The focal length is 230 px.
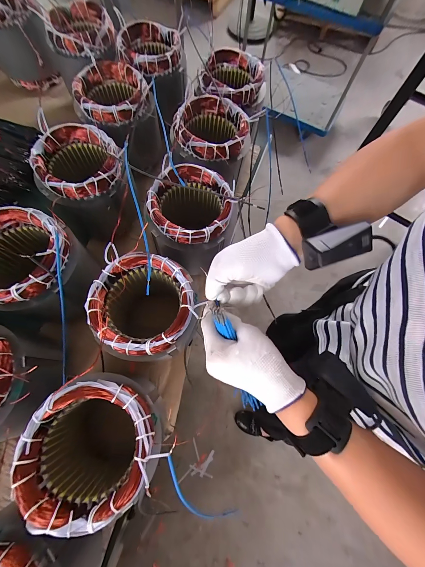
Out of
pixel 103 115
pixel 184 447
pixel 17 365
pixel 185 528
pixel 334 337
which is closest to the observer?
pixel 17 365

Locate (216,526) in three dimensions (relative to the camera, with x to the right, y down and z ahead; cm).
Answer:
(1.7, 99.8, 95.8)

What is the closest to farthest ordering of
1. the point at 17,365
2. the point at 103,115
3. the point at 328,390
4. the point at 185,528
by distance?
1. the point at 328,390
2. the point at 17,365
3. the point at 103,115
4. the point at 185,528

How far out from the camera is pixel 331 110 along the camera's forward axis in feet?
6.08

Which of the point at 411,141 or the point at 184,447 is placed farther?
the point at 184,447

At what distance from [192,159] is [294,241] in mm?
288

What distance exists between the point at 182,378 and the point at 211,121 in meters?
0.52

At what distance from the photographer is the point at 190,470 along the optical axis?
1.02 meters

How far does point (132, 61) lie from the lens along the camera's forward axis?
48.7 cm

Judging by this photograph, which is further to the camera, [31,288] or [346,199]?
[31,288]

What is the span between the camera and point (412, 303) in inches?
7.27

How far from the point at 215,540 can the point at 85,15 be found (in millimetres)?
1729

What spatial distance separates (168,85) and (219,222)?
0.42 m

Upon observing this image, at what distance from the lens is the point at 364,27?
4.921 feet

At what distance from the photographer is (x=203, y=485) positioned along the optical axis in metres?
1.03

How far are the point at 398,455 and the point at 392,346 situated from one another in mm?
120

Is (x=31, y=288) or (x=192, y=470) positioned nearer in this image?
(x=31, y=288)

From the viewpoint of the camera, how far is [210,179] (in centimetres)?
39.5

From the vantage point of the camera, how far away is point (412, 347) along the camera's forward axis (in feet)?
0.58

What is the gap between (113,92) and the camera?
503 mm

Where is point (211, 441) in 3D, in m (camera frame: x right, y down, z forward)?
(-0.006, 0.722, 1.066)

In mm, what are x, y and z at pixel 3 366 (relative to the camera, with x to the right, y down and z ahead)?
(-261, 103, 291)

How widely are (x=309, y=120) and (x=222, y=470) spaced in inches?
92.82
